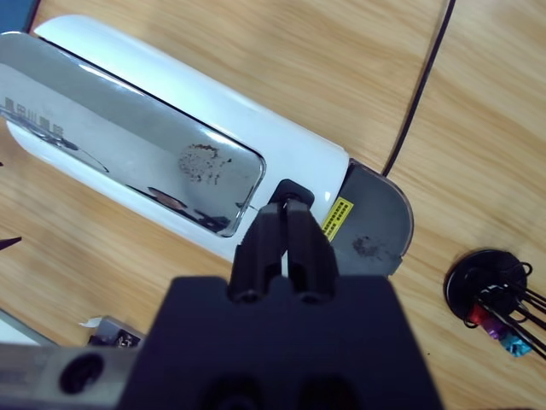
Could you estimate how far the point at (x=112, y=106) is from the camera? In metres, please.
0.129 metres

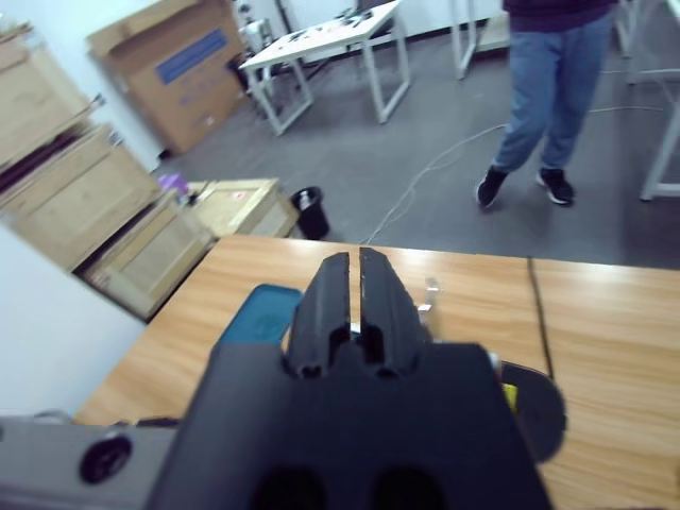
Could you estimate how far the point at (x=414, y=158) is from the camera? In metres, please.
2.351 metres

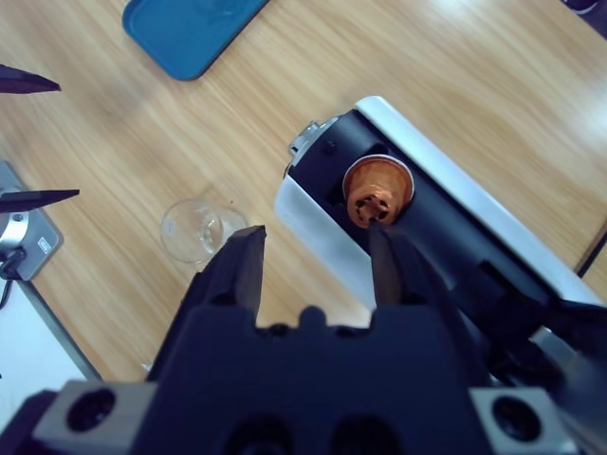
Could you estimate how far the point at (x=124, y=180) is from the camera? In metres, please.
0.411 metres

